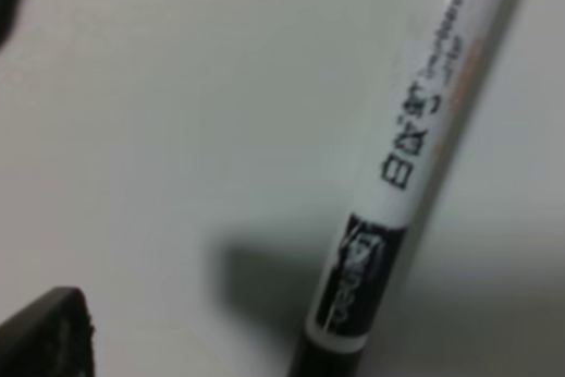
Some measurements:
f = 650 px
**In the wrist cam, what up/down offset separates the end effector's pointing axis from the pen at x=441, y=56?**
4.6 centimetres up

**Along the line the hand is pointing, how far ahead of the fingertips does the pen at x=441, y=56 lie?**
approximately 2.3 centimetres

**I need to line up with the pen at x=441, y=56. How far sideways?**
1.9 centimetres to the right

